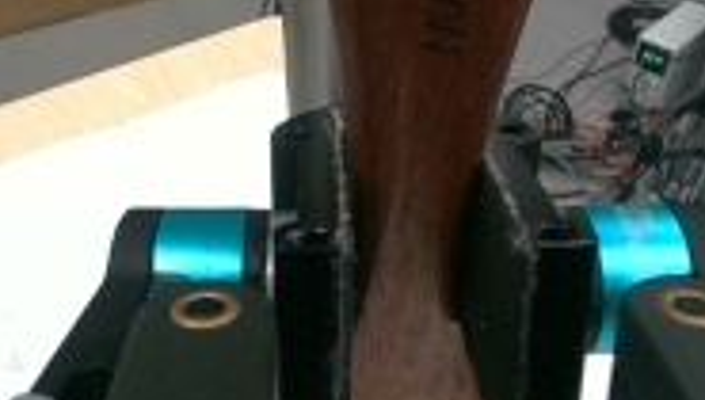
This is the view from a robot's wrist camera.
Are the camera and the spot at pixel column 664, row 173 less than 26 inches apart? Return a boolean.
Answer: false
Is the spot at pixel column 78, row 28 nearer the camera than the spot at pixel column 668, row 158, or is it the reverse?
Answer: the spot at pixel column 668, row 158
Tell me the distance between the camera and the spot at pixel column 40, row 161. (in inches)
Answer: approx. 23.2 inches
The spot at pixel column 1, row 188 vs the spot at pixel column 474, row 97: how much deeper into the scene is the first, in inches?
Answer: approx. 19.1 inches
Is the camera more than 6.4 inches away from the spot at pixel column 299, row 318? Return a boolean.
Answer: false
